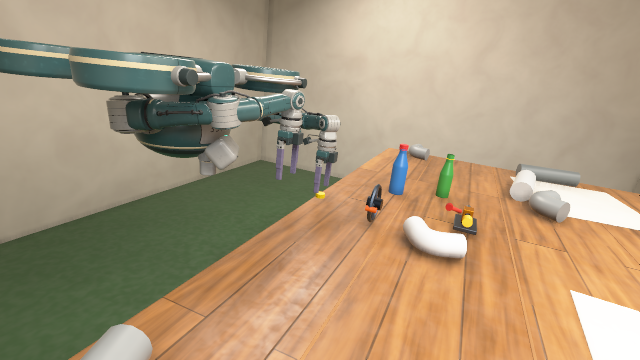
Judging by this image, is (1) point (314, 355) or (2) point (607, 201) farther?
(2) point (607, 201)

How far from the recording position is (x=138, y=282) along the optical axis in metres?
1.82

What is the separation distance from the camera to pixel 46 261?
191.3 cm

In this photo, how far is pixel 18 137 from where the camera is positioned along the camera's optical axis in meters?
2.00

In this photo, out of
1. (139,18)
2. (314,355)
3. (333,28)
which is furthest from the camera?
(333,28)

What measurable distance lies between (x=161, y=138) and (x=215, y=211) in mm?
1955

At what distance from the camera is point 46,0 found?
197.6cm

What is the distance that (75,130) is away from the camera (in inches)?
89.74

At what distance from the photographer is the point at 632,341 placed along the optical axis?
2.123ft

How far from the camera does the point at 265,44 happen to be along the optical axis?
158.48 inches

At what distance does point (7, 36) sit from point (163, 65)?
1.94 meters

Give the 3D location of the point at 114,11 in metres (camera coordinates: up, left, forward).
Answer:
(1.177, 1.436, 2.343)

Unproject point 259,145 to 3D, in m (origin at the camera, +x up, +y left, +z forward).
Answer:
(0.451, 0.791, 4.383)

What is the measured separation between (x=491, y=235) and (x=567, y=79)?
270.0cm

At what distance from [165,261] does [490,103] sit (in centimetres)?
309.6

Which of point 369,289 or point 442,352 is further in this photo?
point 369,289

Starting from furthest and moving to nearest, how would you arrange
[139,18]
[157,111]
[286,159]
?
[286,159] → [139,18] → [157,111]

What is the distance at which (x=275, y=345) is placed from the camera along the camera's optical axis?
0.55 meters

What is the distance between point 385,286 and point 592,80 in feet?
10.64

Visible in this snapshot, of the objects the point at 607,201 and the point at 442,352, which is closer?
the point at 442,352

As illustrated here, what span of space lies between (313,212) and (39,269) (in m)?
1.74

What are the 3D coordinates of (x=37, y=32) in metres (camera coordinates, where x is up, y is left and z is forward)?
(0.866, 1.659, 1.970)

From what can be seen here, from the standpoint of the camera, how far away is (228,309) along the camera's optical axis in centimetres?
62.0
